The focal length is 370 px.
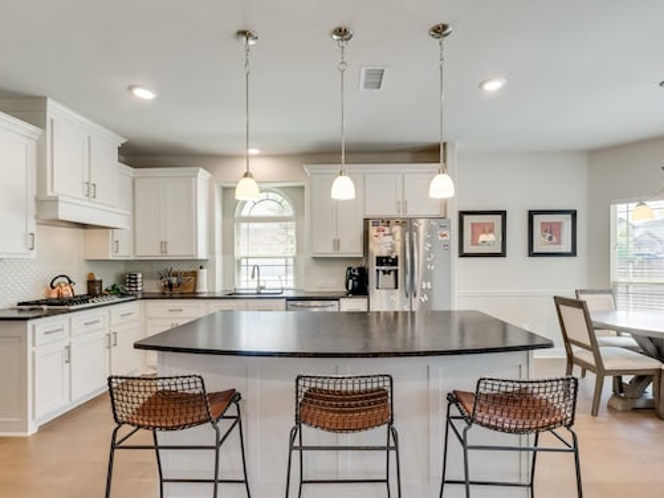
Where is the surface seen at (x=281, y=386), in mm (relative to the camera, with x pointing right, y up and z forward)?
(-268, -739, 1971)

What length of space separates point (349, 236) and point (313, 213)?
20.3 inches

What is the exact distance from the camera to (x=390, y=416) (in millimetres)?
1638

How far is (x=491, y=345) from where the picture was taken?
1.77m

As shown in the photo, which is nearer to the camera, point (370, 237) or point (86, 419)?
point (86, 419)

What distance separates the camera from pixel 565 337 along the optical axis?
355cm

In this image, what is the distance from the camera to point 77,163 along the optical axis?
3.57 m

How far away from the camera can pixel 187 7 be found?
6.79 ft

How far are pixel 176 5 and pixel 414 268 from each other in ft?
9.90

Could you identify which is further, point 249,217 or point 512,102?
point 249,217

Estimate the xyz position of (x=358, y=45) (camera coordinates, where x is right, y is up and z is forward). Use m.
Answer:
(0.18, 1.31, 2.41)

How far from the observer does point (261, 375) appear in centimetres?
198

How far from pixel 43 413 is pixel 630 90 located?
5.41 m

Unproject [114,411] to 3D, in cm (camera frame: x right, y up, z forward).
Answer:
(-99, -74, 169)

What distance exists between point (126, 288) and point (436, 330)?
4.01 metres

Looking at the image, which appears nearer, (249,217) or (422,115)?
(422,115)

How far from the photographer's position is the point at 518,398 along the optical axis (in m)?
1.70

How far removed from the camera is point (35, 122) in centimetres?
324

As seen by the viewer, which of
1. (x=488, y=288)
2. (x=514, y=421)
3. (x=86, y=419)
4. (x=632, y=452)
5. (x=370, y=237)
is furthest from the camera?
(x=488, y=288)

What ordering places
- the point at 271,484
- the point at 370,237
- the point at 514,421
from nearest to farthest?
the point at 514,421 < the point at 271,484 < the point at 370,237

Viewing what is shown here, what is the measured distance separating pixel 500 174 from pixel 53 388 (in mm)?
5290

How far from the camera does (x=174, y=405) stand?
66.5 inches

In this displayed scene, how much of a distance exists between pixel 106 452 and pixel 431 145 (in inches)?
169
